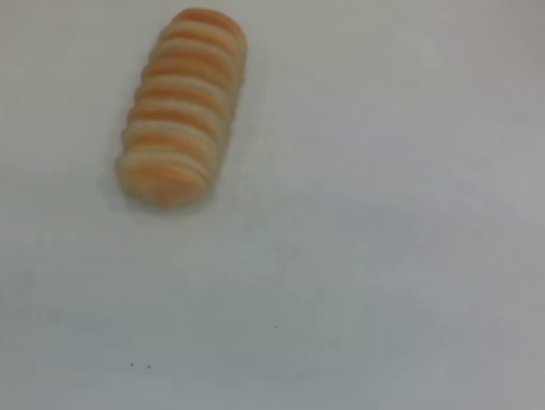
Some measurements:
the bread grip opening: 6.3cm
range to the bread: 46.8cm
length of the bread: 13.4cm
